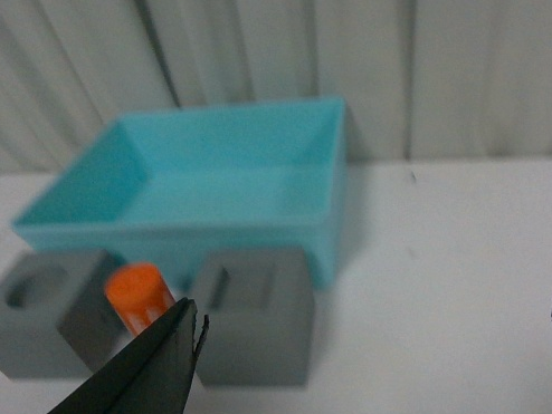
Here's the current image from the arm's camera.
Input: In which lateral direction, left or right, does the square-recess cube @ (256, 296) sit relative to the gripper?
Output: left
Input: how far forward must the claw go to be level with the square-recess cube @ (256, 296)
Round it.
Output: 20 centimeters
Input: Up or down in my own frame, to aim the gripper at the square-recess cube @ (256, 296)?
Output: down
